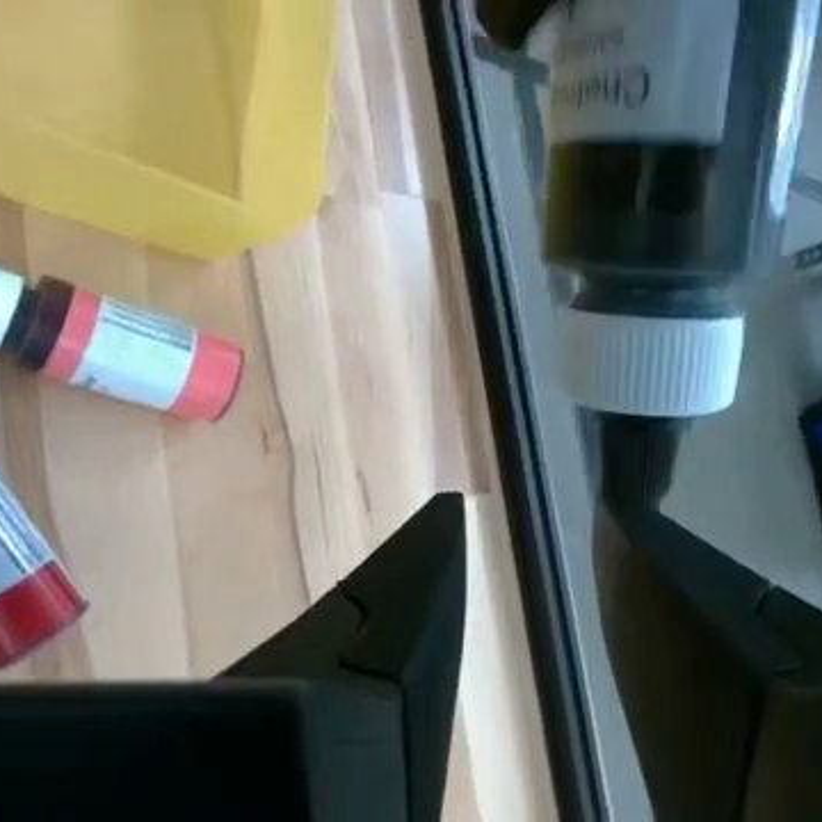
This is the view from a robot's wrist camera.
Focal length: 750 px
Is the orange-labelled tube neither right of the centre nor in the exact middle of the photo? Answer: Yes.
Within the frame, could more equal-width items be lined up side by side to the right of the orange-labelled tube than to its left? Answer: Yes.
